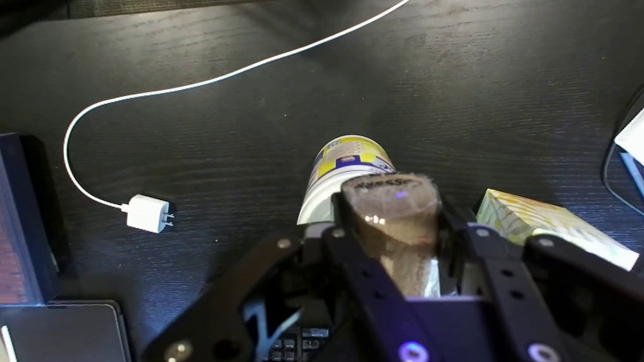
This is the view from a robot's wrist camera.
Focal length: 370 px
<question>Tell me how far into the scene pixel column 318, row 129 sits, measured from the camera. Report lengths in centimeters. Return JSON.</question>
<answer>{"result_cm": 48.5}</answer>
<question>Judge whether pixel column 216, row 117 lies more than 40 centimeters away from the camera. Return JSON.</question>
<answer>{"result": true}</answer>
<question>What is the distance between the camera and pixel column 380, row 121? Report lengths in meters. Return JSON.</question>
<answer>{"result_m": 0.479}</answer>
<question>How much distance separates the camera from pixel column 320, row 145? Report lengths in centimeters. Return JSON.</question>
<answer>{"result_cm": 49.1}</answer>
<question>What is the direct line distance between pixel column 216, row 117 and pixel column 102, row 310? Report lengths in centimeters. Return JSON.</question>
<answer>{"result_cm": 35.6}</answer>
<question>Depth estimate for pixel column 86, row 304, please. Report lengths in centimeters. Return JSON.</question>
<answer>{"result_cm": 56.8}</answer>
